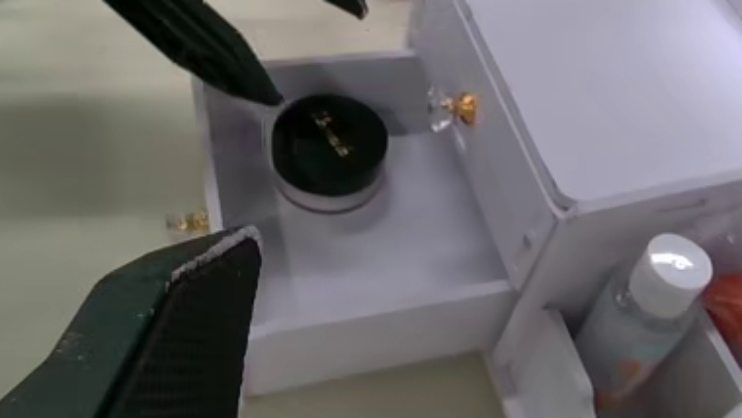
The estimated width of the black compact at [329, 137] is 2.0 inches.
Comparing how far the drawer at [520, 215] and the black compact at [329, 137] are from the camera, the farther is the black compact.
